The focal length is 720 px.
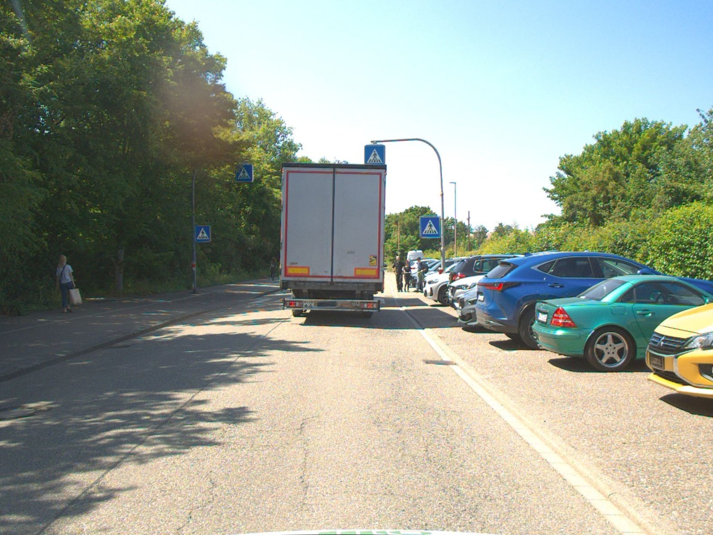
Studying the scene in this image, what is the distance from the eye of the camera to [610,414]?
7337 mm

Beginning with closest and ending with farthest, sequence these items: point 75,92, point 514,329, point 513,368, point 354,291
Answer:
point 513,368, point 514,329, point 354,291, point 75,92

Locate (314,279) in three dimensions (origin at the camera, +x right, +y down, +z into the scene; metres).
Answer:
(-1.12, 0.30, 19.31)

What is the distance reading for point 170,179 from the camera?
124 feet

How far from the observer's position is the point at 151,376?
974 centimetres

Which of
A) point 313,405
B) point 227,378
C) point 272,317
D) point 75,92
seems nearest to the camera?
point 313,405

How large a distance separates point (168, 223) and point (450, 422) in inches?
1186

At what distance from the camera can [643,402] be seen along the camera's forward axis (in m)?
7.85

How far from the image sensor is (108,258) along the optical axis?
32.9m

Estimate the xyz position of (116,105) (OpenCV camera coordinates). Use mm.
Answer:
(-8707, -5597, 25799)

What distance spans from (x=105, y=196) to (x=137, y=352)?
14032 millimetres

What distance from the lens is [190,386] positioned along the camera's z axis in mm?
8836

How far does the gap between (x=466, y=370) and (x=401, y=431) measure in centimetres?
437

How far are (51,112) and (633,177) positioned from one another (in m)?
30.7

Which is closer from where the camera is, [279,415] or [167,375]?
[279,415]

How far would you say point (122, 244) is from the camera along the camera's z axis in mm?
31554

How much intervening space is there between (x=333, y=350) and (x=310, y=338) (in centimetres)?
212

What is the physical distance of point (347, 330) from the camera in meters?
16.4

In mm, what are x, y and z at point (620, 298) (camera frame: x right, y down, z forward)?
(3758, 428, 10351)

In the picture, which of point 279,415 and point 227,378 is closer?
point 279,415

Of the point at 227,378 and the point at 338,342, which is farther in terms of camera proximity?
the point at 338,342

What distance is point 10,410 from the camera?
304 inches

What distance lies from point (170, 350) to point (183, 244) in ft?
95.5
